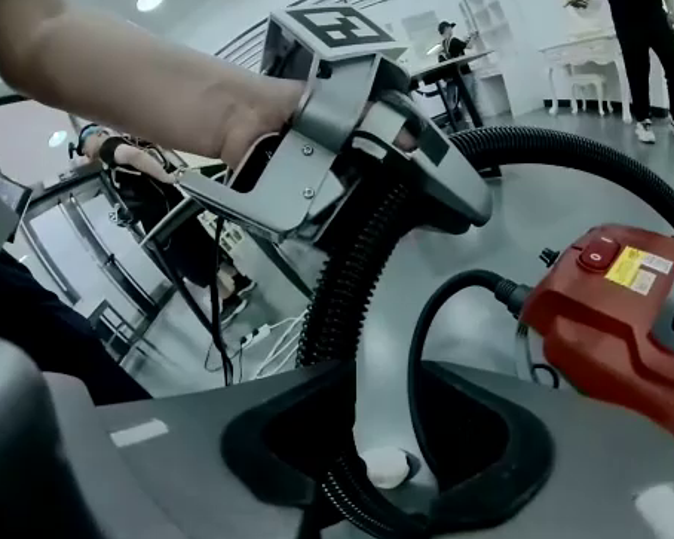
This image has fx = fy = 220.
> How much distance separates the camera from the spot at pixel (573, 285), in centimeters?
14.6 cm.
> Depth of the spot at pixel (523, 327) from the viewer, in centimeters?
22.8 cm.
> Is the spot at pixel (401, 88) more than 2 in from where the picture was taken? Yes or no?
Yes.
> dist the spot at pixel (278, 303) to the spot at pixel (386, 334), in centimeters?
78.4 cm.
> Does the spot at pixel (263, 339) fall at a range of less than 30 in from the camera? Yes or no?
No.
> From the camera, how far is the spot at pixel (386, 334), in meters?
0.772 m.
